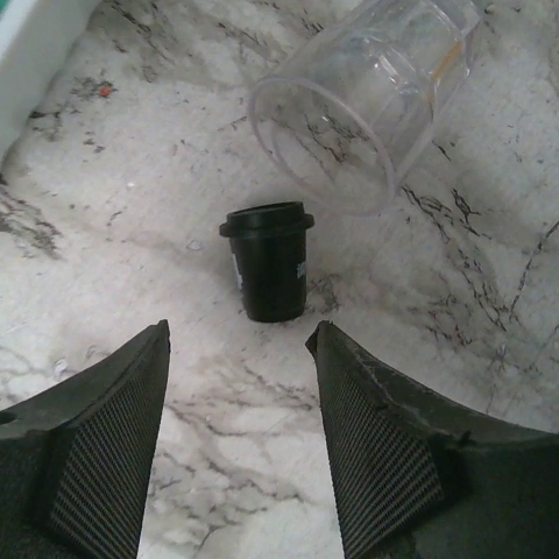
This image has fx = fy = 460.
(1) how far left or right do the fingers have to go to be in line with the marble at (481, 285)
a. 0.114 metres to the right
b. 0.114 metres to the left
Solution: a
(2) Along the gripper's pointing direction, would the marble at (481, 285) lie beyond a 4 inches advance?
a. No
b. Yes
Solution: a
